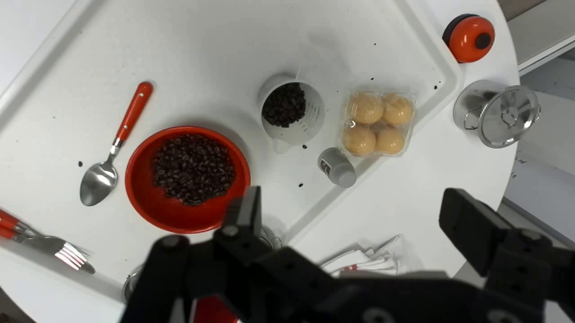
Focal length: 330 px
Input: Depth estimate for the egg pack seen at x=379, y=124, please.
A. 89 cm B. 50 cm
Output: B.
Input: Report the point-to-point distance between the surface at x=114, y=259 and the egg pack seen at x=379, y=124.
A. 32 cm B. 48 cm
Output: B.
Input: What is the distance between the camera and the spoon seen at x=99, y=181?
A. 109 cm B. 31 cm C. 47 cm D. 72 cm
Output: C.
